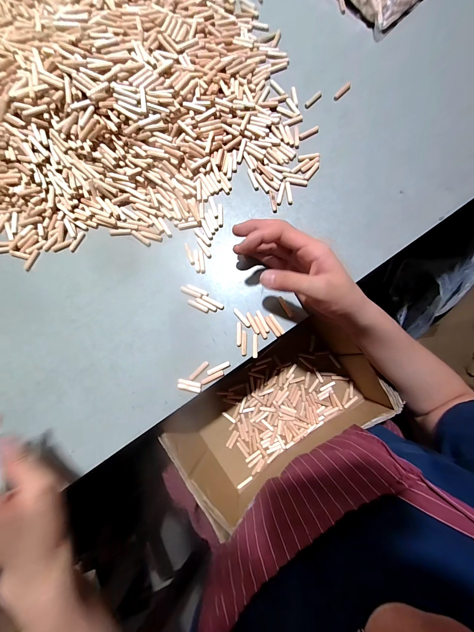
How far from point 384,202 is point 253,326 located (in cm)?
24.5

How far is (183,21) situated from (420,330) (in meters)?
0.78

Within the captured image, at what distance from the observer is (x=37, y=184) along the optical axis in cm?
35.0

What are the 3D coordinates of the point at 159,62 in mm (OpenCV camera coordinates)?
(-99, -325, 343)

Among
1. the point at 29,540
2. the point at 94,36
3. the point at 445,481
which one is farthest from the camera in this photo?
the point at 94,36

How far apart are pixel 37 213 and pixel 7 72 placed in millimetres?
169

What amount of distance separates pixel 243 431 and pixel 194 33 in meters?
0.60

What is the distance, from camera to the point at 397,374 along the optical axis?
13.21 inches

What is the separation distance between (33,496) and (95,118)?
0.42 metres

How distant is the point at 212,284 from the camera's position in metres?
0.34

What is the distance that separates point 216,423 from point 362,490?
0.28 m

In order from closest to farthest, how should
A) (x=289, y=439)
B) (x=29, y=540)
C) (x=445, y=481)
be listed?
(x=445, y=481)
(x=29, y=540)
(x=289, y=439)

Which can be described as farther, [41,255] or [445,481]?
[41,255]

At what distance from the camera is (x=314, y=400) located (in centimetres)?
45.8

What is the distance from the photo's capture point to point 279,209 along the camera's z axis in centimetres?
35.4

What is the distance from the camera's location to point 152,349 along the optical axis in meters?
0.34

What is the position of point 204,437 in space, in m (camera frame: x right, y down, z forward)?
(-0.056, 0.213, 0.461)

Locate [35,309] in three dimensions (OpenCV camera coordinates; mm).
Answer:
(-268, -8, 361)

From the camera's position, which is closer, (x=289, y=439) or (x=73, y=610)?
(x=73, y=610)

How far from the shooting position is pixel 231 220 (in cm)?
35.6

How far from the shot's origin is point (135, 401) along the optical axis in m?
0.33

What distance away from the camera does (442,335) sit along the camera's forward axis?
0.62 metres

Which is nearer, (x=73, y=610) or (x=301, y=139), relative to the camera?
(x=73, y=610)
